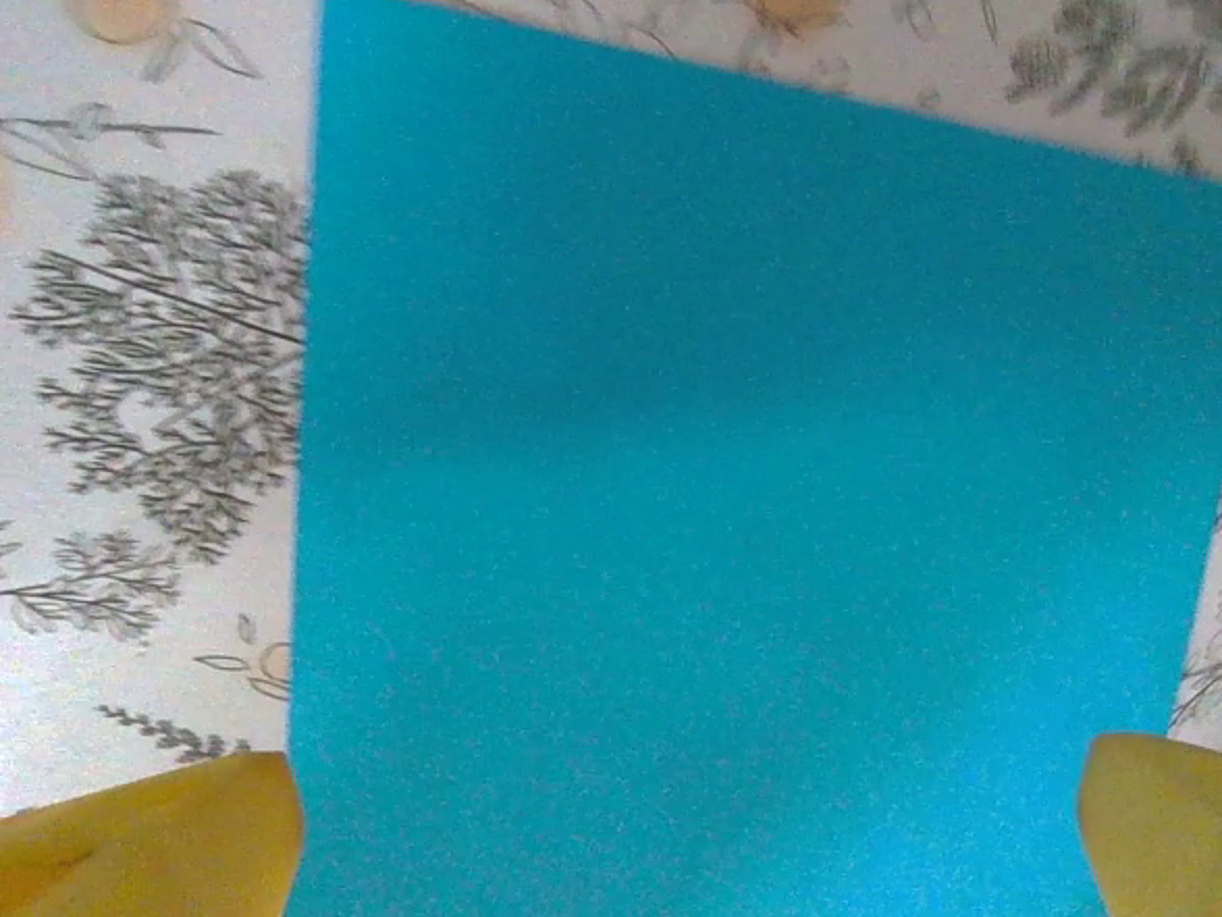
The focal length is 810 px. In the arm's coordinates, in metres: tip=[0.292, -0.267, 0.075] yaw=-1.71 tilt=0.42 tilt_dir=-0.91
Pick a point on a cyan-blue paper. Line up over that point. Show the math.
Cyan-blue paper: at (769, 431)
Where the gripper would land: (588, 627)
Error right in the picture ≈ 0.035 m
Error up in the picture ≈ 0.035 m
Picture right, in the arm's axes = (cos(yaw), sin(yaw)) = (cos(-1.71), sin(-1.71)) = (-0.139, -0.990)
Picture up, in the arm's axes = (-sin(yaw), cos(yaw)) = (0.990, -0.139)
Move = error right × picture right + error up × picture up = 0.035 × (-0.139, -0.990) + 0.035 × (0.990, -0.139) = (0.030, -0.040) m
Target = tip + move = (0.292, -0.267) + (0.030, -0.040) = (0.322, -0.307) m
Length of the move = √(0.030² + (-0.040)²) = 0.050 m
Lined up before moving (within 0.02 m)? 0.050 ≥ 0.02, so no
